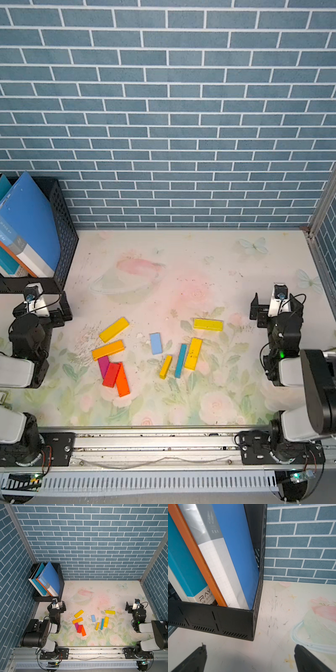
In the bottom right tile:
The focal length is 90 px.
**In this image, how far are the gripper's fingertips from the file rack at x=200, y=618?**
17 cm

